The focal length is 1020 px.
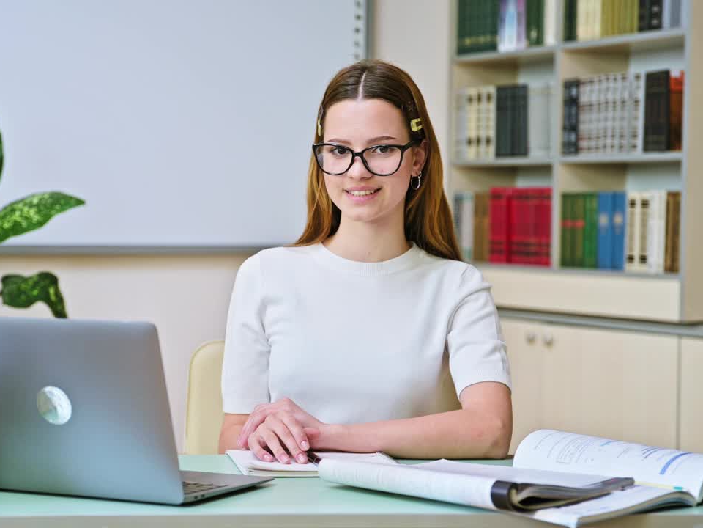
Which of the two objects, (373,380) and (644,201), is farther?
(644,201)

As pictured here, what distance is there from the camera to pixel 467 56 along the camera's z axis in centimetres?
367

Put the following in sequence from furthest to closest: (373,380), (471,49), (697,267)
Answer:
(471,49), (697,267), (373,380)

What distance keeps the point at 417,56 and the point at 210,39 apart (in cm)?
80

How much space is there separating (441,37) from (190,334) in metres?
1.42

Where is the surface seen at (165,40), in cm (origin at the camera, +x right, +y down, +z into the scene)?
(-64, -76, 348)

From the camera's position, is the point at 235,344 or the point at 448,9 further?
the point at 448,9

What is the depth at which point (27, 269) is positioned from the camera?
3278 millimetres

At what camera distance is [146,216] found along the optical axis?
11.3 feet

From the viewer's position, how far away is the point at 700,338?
9.72ft

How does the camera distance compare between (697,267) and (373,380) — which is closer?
(373,380)

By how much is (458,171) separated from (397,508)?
276 centimetres

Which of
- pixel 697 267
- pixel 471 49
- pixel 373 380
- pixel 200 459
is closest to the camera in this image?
pixel 200 459

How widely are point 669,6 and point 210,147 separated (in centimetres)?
155

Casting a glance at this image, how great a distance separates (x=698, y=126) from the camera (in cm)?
298

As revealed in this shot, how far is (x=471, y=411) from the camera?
1587mm

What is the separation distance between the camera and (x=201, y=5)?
3.53 meters

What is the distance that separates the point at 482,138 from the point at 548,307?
26.3 inches

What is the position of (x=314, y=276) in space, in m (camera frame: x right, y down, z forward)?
(-0.07, 0.02, 1.81)

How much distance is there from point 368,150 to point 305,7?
2.16 meters

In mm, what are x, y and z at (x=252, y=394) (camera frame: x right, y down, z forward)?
(-170, 224, 1747)

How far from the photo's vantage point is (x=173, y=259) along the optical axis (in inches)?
138

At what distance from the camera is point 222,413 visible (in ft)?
6.20
